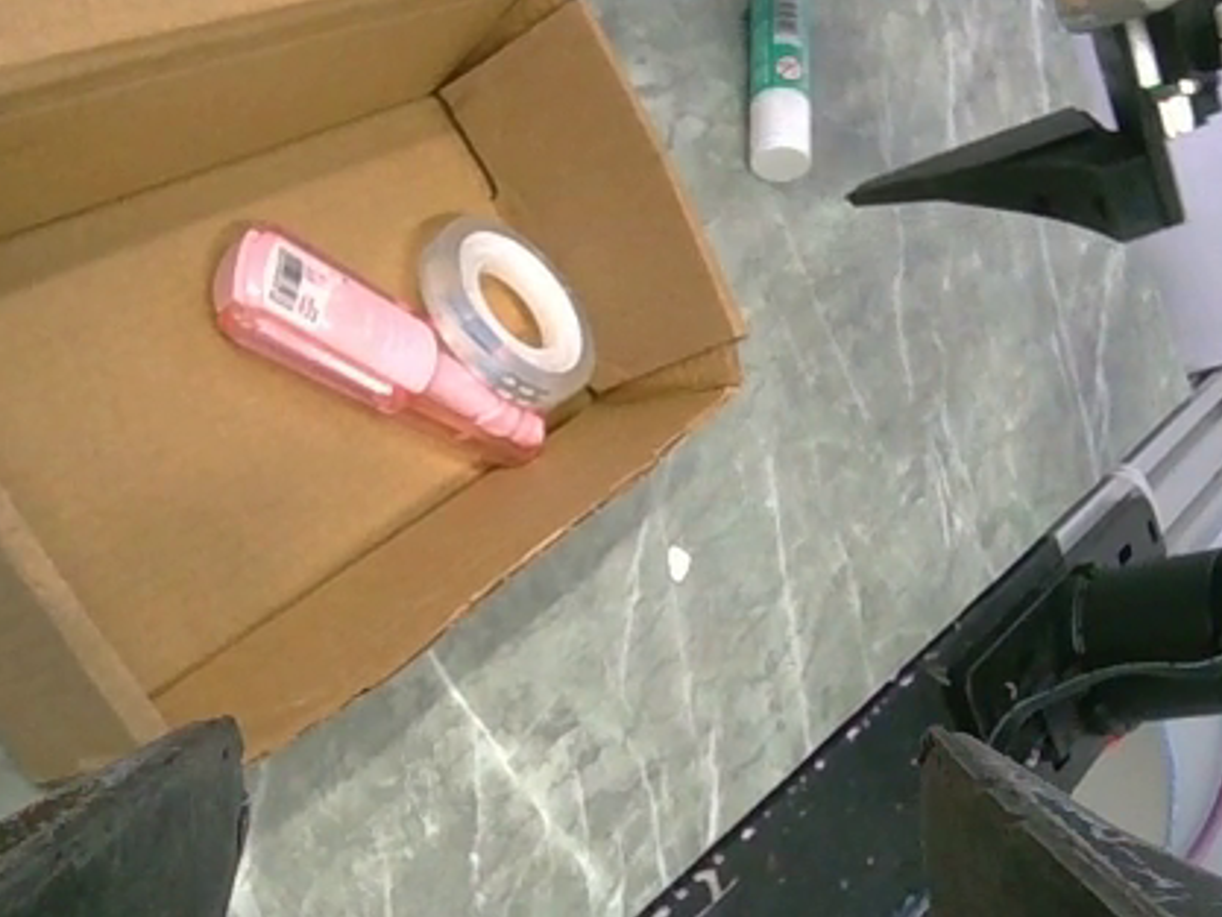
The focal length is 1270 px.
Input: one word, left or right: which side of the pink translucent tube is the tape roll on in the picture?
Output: right
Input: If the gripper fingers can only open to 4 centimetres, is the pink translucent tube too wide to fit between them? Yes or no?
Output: No
